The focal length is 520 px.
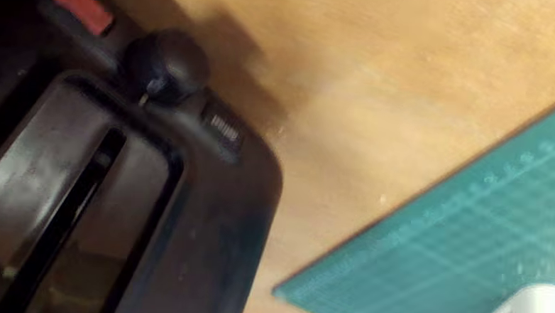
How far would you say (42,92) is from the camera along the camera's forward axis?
0.239 m

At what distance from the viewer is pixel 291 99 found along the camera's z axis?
34.8cm

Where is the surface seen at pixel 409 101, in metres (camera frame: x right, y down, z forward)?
(0.081, -0.034, 0.321)

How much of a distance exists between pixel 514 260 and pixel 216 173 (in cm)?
26.1

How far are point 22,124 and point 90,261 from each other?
0.214 ft

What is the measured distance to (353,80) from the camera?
32.2cm

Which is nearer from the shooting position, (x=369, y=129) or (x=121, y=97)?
(x=121, y=97)

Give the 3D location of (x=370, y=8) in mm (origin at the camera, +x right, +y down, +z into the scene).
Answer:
(49, -78, 282)

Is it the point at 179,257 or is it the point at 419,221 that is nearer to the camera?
the point at 179,257

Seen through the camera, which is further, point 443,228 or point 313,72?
point 443,228

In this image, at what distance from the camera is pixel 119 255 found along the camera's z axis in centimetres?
24.2

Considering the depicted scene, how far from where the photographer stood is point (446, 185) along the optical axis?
0.367 metres

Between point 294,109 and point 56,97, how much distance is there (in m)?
0.157

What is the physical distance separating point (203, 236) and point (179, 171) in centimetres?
3.6

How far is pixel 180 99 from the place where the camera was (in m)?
0.274

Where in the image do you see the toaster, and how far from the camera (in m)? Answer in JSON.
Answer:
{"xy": [195, 251], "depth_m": 0.267}

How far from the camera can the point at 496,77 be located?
0.959ft

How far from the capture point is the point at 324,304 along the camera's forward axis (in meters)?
0.552
